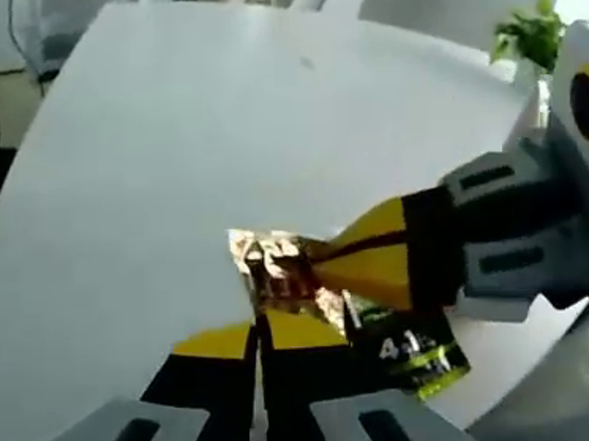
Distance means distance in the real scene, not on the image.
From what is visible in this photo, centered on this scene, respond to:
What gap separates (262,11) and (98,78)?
0.69m

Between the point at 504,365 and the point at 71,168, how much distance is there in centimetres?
42.2

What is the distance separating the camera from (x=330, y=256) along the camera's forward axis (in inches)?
5.93

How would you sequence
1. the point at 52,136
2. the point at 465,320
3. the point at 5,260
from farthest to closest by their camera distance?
the point at 52,136, the point at 465,320, the point at 5,260

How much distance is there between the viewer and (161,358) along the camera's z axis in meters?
0.18

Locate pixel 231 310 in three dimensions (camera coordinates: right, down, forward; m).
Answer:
(-0.041, 0.061, 0.217)

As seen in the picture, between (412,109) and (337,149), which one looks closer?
(337,149)

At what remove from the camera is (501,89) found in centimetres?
87.3

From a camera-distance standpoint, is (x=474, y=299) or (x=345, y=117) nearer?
(x=474, y=299)

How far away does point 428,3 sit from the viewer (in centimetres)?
261.5

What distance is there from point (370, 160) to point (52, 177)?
1.116 ft

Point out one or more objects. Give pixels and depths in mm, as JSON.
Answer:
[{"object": "plant", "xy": [529, 33], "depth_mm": 791}, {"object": "crinkled gold foil packet", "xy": [273, 271], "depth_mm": 142}, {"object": "white table", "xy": [187, 131], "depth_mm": 345}]

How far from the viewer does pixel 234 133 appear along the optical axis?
36.2 centimetres

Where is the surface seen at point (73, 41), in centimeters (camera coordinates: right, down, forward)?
(-77.9, -60.7, 86.9)

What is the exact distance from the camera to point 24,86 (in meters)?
1.60

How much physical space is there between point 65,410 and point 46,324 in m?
0.06

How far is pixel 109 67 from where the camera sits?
0.43 m

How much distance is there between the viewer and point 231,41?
1.982 ft
